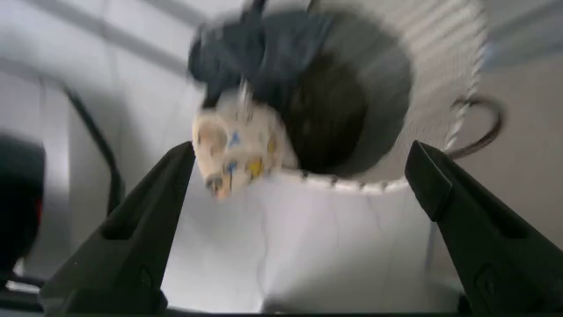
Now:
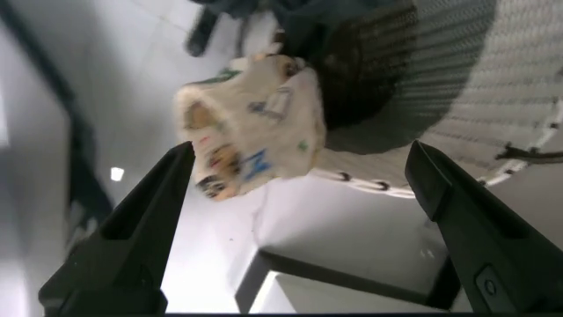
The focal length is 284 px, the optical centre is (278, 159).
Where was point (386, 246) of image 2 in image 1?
[391, 293]
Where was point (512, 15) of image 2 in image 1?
[422, 76]
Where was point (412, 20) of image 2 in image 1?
[362, 89]
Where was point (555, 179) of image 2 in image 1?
[521, 202]
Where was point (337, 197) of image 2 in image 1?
[332, 244]
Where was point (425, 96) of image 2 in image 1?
[378, 139]
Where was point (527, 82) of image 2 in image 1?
[436, 114]
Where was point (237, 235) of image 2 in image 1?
[243, 286]
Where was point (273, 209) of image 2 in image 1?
[273, 258]
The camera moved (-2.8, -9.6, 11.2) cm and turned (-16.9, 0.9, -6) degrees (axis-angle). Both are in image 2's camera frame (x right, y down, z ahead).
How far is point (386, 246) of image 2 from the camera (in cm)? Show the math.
Match in image 1: (391, 293)
Lens distortion: small
Corrected for the turn = (391, 293) rotated by (16.9, -0.9, 6) degrees = (367, 210)
Parallax in y = 210 - 246 = -36 px
Pixels from centre = 210 - 159 = 51 px
Depth = (focal length * move down - pixels from centre * move ahead) / parallax = (284 * (-9.6) - 51 * 11.2) / (-36) = (-2726.4 - 571.2) / (-36) = -3297.6 / (-36) = 91.6 cm
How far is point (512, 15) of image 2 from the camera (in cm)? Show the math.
Match in image 1: (422, 76)
Lens distortion: small
Corrected for the turn = (422, 76) rotated by (16.9, -0.9, 6) degrees = (449, -7)
Parallax in x = 449 - 512 = -63 px
Pixels from centre = 449 - 278 = 171 px
Depth = (focal length * move right - pixels from centre * move ahead) / parallax = (284 * (-2.8) - 171 * 11.2) / (-63) = (-795.2 - 1915.2) / (-63) = -2710.4 / (-63) = 43.0 cm
